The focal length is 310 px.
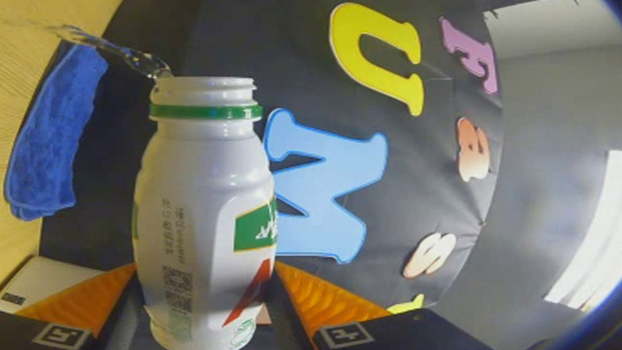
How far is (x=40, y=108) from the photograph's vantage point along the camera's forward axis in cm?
21.6

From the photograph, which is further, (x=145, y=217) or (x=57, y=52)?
(x=57, y=52)

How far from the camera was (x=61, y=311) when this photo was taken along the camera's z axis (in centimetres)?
6.7

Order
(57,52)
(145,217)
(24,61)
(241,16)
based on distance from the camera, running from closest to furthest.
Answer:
(145,217) → (24,61) → (57,52) → (241,16)

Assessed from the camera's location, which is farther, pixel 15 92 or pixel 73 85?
pixel 73 85

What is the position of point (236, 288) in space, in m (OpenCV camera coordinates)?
(-0.025, 0.050, 0.107)

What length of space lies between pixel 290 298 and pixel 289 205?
0.42 metres

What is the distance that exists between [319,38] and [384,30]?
155mm

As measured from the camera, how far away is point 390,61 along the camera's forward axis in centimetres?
59.5

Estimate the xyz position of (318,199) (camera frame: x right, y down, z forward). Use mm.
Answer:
(14, 50, 553)

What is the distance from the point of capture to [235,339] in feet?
0.40

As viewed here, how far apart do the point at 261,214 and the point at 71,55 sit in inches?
12.92

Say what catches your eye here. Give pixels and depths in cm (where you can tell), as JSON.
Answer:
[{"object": "water bottle", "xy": [203, 224]}, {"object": "blue towel", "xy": [46, 139], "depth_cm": 23.7}, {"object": "white box", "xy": [38, 282], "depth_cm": 28.6}]

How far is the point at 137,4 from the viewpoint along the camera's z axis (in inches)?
15.53

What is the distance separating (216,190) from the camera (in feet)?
0.29

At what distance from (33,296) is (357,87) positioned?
0.66m

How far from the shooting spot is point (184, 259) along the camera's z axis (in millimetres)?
93

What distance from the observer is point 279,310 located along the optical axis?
11.2cm
